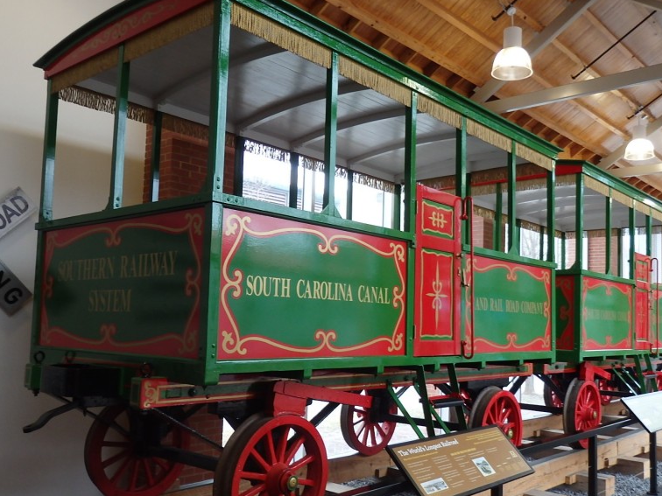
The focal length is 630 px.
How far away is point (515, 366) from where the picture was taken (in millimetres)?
5198

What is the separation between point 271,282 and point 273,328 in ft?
0.76

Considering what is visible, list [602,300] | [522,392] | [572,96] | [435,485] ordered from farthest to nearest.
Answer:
[522,392] > [572,96] > [602,300] > [435,485]

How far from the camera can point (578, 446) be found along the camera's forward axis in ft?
19.7

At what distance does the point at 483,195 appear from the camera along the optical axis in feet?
24.8

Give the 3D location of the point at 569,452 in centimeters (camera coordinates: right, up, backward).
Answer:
(218, -187, -551)

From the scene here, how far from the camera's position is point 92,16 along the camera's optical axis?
5.10m

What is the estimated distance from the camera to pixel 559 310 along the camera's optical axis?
20.1 feet

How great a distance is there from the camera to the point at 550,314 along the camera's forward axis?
5556 millimetres

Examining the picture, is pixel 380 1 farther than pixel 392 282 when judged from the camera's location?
Yes

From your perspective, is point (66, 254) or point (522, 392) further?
point (522, 392)

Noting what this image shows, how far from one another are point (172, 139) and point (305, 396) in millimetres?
2882

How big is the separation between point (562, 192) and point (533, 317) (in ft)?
7.20

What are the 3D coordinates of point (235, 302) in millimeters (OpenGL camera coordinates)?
(-453, -260, -3014)

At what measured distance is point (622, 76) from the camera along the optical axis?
8.59 metres

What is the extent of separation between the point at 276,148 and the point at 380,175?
1.48m

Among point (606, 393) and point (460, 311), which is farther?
point (606, 393)

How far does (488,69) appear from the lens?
28.9 ft

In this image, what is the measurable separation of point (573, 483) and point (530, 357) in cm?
141

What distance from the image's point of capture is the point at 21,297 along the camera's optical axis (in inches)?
183

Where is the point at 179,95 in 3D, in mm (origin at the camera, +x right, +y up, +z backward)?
(-1112, 1119, -4760)

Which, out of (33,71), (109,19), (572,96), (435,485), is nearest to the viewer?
(435,485)

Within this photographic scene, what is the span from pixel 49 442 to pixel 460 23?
21.0ft
